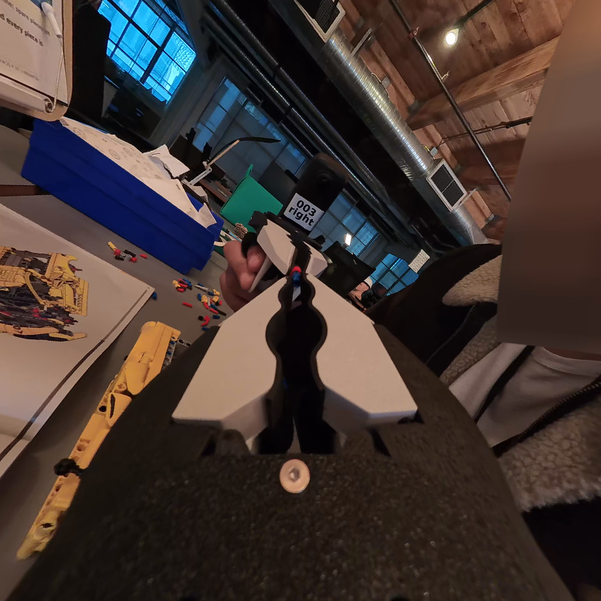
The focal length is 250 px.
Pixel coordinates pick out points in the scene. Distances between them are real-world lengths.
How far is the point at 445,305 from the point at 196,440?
1.250 feet

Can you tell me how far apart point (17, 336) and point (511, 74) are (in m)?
3.760

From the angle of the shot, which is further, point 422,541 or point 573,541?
point 573,541

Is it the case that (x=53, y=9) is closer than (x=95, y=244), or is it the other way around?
(x=53, y=9)

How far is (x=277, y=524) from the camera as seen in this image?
0.143 feet

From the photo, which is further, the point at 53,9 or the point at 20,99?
the point at 53,9

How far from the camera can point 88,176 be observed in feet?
1.266

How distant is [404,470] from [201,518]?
39 millimetres

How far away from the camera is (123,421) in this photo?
63mm

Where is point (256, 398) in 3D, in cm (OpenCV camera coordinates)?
(-1.2, 2.6, 6.8)

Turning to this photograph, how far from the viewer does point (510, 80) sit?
91.52 inches

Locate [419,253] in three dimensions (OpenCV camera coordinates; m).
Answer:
(1.902, -0.745, 4.015)

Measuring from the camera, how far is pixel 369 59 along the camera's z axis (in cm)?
345.5

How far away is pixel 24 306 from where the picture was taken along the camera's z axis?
21.1cm

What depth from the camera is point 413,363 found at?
0.261 ft

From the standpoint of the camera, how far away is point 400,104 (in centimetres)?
374.9

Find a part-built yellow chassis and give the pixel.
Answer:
(130, 380)

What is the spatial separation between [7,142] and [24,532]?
60.7cm

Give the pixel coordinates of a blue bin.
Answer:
(114,198)
